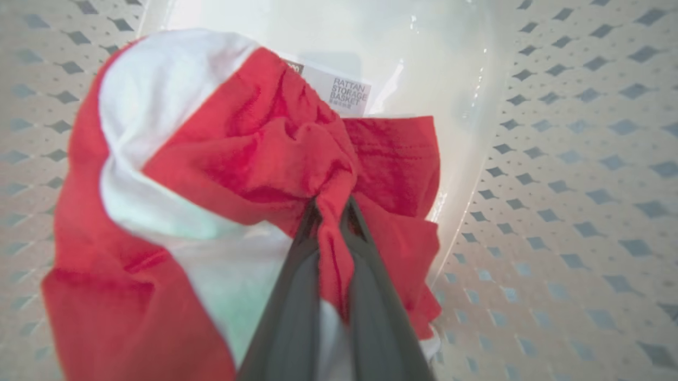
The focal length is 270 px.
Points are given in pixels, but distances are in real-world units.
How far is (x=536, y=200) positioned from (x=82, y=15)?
19.9cm

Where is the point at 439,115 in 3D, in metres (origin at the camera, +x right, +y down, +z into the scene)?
(0.054, -0.041, 0.143)

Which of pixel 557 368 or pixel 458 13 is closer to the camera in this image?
pixel 557 368

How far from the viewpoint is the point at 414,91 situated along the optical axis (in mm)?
141

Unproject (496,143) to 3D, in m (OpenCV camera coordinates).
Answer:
(0.076, -0.023, 0.127)

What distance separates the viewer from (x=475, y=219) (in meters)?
0.132

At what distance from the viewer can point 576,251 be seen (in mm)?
85

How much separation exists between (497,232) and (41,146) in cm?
19.8

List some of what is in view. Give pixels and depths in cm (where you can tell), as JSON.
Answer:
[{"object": "paper label", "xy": [343, 94], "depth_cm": 14.1}, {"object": "clothing", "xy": [221, 160]}]

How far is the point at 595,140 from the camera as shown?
0.085 m

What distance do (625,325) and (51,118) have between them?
21.2 centimetres

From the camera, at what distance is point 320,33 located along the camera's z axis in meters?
0.134

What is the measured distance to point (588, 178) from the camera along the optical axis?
0.282 ft

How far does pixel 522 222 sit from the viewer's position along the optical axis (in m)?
0.107

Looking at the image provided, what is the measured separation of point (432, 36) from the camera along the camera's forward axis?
0.438 ft

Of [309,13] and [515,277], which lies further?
[309,13]

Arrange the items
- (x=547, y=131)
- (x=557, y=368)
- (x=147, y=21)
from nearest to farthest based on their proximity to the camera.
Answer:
(x=557, y=368)
(x=547, y=131)
(x=147, y=21)

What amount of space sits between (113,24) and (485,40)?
0.177 meters
